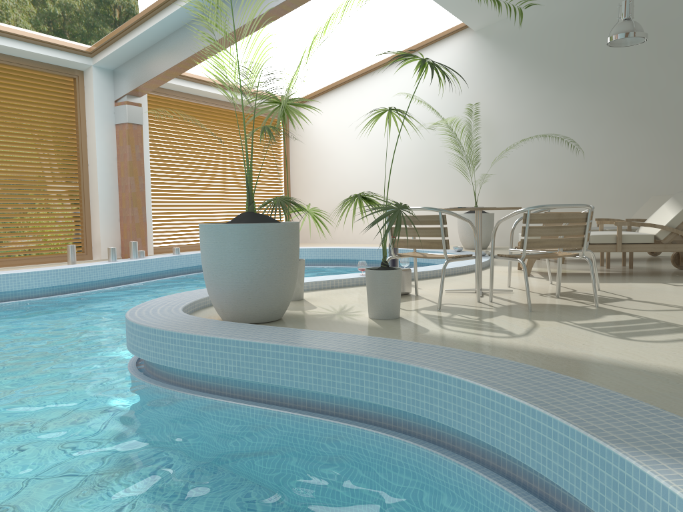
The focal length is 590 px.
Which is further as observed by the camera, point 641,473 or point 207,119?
point 207,119

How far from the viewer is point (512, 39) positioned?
36.2 ft

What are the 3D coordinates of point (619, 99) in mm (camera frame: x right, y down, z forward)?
(4764, -2682, 10143)

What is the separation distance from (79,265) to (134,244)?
1039 millimetres

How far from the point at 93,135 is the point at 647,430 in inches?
369

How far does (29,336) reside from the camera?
4.81m

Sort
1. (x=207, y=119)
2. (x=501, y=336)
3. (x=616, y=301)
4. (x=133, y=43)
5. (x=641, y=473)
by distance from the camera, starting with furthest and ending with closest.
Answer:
(x=207, y=119)
(x=133, y=43)
(x=616, y=301)
(x=501, y=336)
(x=641, y=473)

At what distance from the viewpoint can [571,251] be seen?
4890 millimetres

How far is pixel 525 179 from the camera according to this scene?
11.1 meters

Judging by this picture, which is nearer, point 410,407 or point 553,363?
point 410,407

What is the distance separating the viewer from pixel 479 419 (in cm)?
213

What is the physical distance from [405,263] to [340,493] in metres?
4.39

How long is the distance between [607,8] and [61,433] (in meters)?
10.7

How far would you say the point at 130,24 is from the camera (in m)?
8.54

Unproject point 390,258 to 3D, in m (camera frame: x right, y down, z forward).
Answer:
(0.38, 0.02, 4.63)

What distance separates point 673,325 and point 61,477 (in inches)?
130

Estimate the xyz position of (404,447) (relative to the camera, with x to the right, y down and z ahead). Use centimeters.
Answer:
(26, 78, 241)

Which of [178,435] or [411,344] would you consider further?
[411,344]

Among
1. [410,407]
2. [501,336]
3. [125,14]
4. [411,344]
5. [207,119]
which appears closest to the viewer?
[410,407]

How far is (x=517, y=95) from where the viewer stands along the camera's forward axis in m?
11.0

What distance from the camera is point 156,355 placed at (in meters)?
3.31

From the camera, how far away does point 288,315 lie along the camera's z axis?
13.5 ft

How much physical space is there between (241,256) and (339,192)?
32.1 ft
